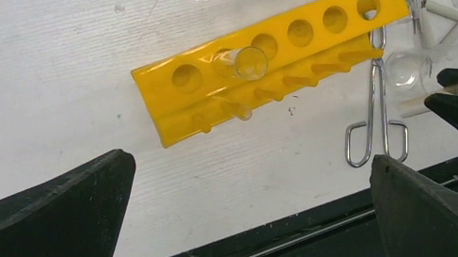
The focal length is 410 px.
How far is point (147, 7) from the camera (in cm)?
37.4
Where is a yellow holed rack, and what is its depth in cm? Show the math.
Pixel: (314, 43)
Opposite edges: (149, 110), (407, 11)
Size in pixels = sqrt((407 - 149)**2 + (110 - 11)**2) = 276 px
Physical size ~ 22.5 cm
Distance from the camera = focal length * physical size / size in pixels = 410 * 22.5 / 276 = 33.4 cm
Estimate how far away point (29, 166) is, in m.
0.361
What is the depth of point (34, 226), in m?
0.087
